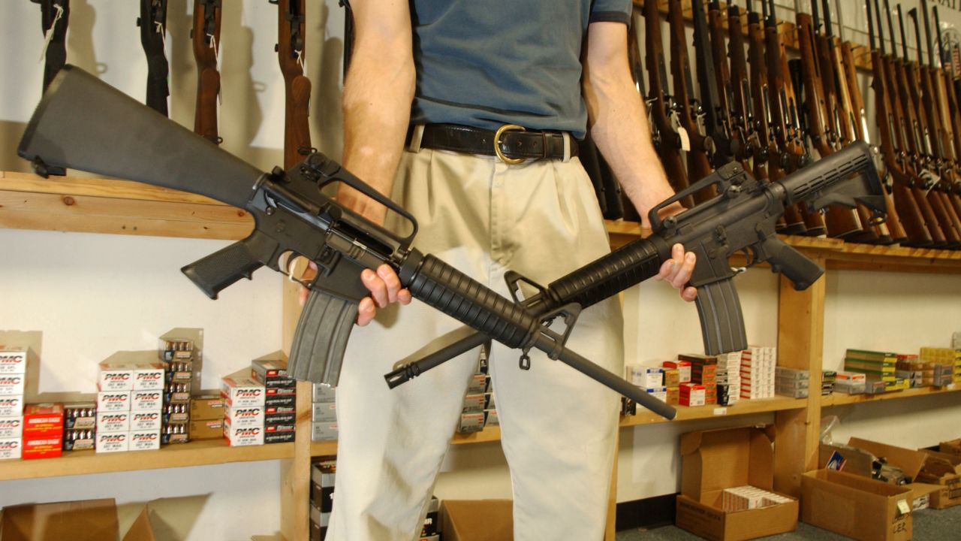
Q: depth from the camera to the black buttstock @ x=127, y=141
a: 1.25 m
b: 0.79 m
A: a: 1.25 m
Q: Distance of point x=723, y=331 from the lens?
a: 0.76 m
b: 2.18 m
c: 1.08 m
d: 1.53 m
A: d: 1.53 m
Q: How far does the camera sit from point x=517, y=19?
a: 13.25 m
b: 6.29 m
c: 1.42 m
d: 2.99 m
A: c: 1.42 m
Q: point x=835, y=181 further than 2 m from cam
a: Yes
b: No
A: b: No
